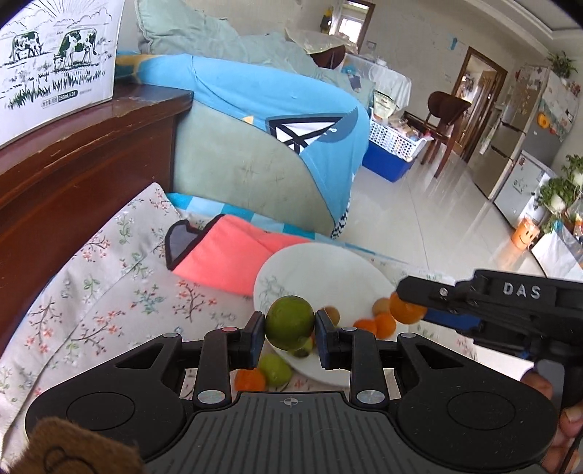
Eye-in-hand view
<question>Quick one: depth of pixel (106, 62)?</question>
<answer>Approximately 223 millimetres.</answer>
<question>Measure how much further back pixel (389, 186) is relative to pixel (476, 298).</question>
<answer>Depth difference is 1542 millimetres.</answer>
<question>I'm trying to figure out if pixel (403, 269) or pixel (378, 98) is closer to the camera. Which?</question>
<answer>It looks like pixel (403, 269) is nearer.</answer>
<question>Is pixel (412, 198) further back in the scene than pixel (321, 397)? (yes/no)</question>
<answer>Yes.</answer>
